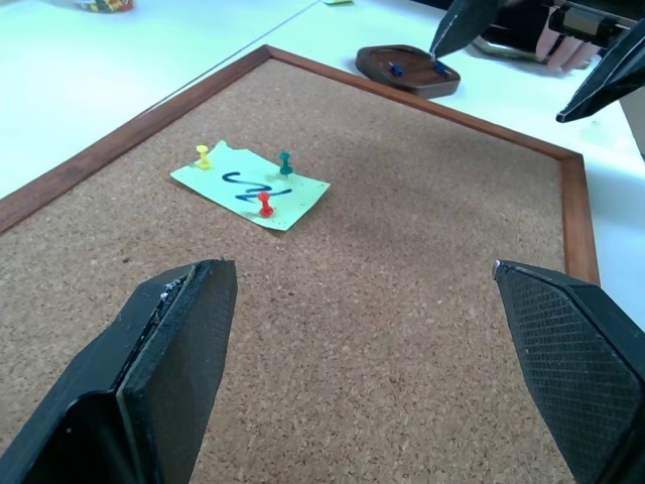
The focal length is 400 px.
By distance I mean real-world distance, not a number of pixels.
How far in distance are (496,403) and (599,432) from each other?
10.8 cm

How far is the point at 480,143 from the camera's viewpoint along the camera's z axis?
315 mm

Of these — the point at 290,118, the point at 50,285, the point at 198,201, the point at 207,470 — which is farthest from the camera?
the point at 290,118

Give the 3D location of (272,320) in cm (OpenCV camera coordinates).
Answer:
(-2.2, 3.3, 17.5)

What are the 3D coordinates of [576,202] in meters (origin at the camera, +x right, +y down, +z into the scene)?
(0.178, -0.030, 0.275)

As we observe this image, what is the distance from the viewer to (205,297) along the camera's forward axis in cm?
8.1

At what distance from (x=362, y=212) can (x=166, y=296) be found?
6.76 inches

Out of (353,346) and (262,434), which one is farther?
(353,346)

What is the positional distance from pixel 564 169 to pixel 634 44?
0.528ft

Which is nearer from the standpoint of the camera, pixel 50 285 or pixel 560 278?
pixel 560 278

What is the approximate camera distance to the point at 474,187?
270 mm

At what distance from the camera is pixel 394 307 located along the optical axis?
7.48 inches

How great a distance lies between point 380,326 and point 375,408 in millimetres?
39

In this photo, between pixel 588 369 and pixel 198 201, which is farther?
pixel 198 201

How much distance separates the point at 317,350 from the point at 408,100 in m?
0.256

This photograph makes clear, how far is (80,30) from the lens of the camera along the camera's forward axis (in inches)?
14.00

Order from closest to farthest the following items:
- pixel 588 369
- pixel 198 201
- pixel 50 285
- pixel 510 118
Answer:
1. pixel 588 369
2. pixel 50 285
3. pixel 198 201
4. pixel 510 118

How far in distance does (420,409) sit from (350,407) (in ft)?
0.094

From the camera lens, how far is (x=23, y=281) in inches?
6.65

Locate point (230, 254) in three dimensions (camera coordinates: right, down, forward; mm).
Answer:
(-46, 5, 198)

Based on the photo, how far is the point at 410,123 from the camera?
322mm

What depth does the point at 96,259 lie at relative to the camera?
0.182 metres

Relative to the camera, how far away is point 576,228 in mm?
254
